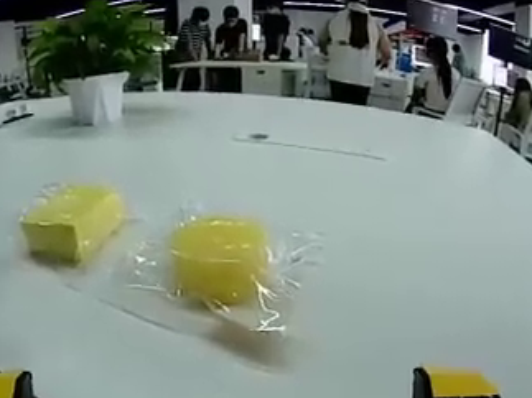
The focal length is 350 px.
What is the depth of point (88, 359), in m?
0.210
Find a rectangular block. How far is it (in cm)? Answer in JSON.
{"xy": [73, 221], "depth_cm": 29.4}
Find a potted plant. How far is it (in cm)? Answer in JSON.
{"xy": [94, 53], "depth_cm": 71.5}
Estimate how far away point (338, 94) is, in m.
2.586
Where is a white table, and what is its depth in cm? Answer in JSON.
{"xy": [468, 262], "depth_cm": 29.3}
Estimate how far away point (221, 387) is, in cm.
19.5
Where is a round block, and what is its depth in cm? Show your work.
Pixel: (221, 257)
Opposite edges: (173, 260), (267, 260)
Apparent span = 267 - 173 = 94 px
Real span ≈ 7.1 cm
Depth = focal length * real span / apparent span = 350 * 7.1 / 94 = 26.4 cm
